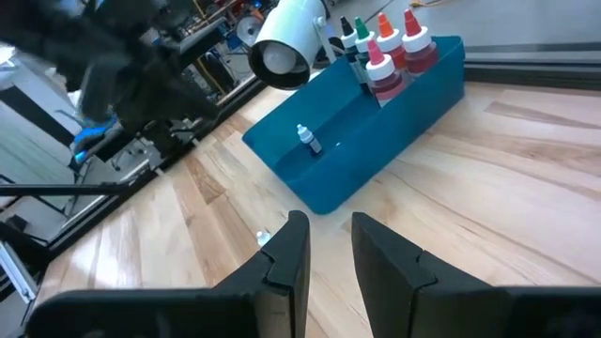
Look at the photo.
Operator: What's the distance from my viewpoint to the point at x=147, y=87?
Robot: ~11.0 inches
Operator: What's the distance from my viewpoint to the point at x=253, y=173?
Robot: ~19.3 inches
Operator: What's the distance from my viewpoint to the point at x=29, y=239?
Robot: ~25.4 inches
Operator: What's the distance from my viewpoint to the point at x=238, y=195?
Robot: ~18.2 inches
